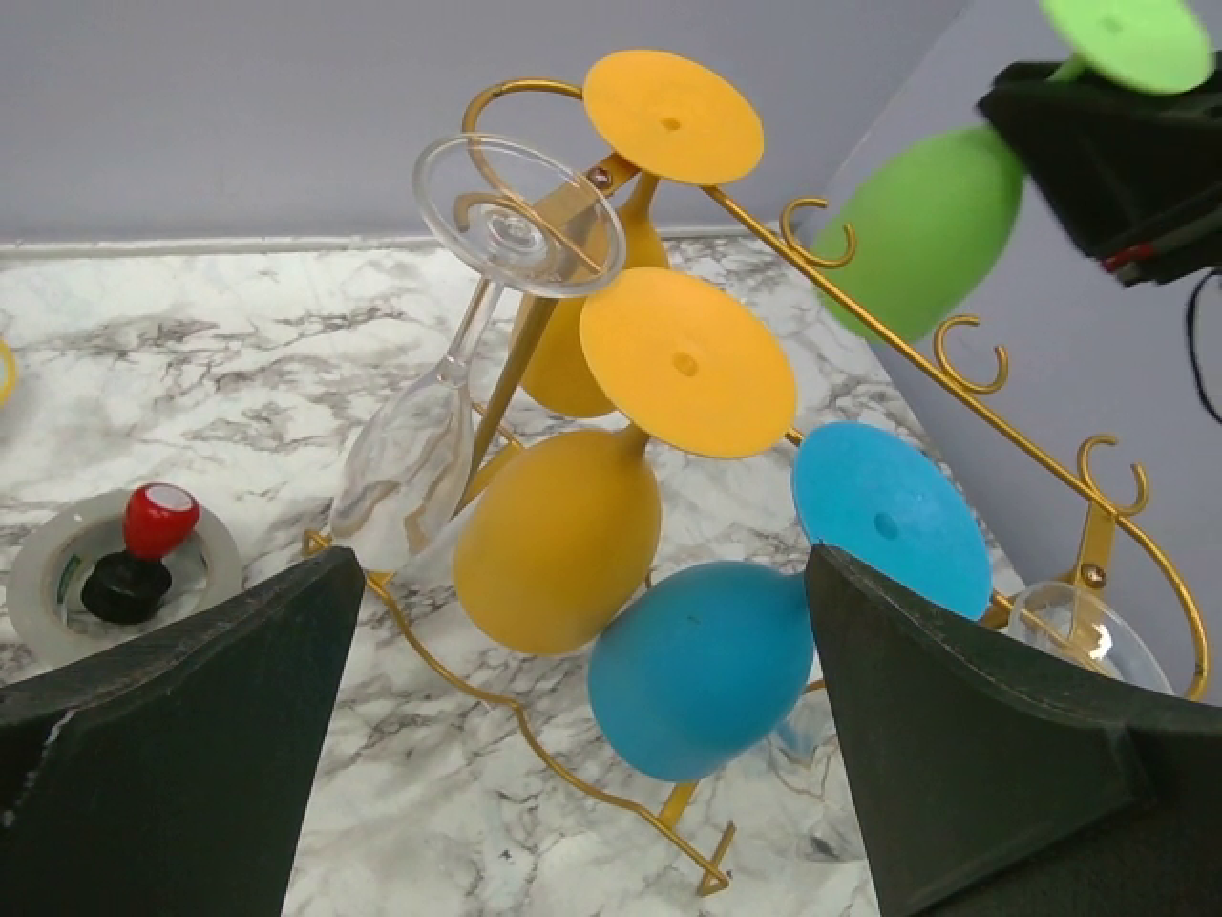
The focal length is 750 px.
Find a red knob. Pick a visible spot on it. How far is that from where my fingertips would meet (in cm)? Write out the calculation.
Where the fingertips would meet: pixel (583, 562), depth ~ 14.9 cm
Red knob: pixel (163, 514), depth ~ 40.0 cm
Ahead = object depth - fingertip depth = 40.0 - 14.9 = 25.1 cm
Right of the fingertips ~ -23.8 cm
Down from the fingertips ~ 0.7 cm
Distance = sqrt(ahead**2 + right**2 + down**2) = sqrt(25.1**2 + (-23.8)**2 + 0.7**2) = 34.6 cm
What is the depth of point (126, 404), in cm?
50.1
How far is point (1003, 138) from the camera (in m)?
0.311
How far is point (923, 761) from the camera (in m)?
0.095
